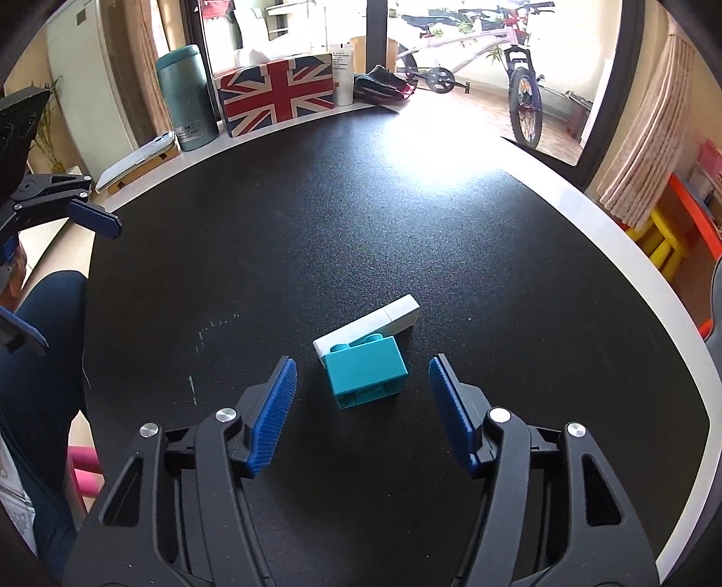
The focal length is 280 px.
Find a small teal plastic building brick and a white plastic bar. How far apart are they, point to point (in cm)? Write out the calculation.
Small teal plastic building brick: pixel (365, 372), depth ≈ 10.9 cm
White plastic bar: pixel (368, 327), depth ≈ 13.4 cm
Difference across the image ≈ 1.6 cm
Depth difference = 13.4 - 10.9 = 2.5 cm
Distance = √(difference across the image² + depth difference²) = √(1.6² + 2.5²) = 3.0 cm
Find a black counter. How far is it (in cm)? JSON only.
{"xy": [406, 216], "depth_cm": 20.9}
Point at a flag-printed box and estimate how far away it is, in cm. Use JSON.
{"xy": [280, 92], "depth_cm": 29.8}
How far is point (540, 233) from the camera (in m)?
0.204
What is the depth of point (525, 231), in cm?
20.4
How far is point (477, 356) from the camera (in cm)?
14.5
